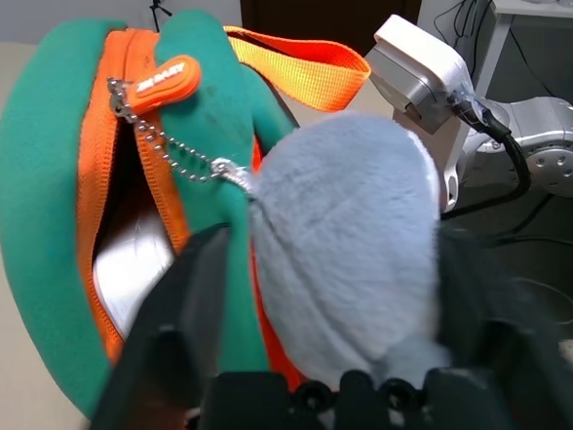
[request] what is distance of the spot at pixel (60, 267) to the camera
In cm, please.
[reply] 11.2 centimeters.
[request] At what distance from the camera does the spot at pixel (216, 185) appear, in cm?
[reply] 11.3 centimeters.
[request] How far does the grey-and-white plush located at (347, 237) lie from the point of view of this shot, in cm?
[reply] 9.8 centimeters.
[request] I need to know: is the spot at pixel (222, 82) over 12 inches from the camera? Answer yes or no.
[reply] No.
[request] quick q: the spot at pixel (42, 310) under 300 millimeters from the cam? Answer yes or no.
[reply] Yes.
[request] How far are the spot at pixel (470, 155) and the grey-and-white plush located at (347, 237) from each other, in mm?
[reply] 178 millimeters.
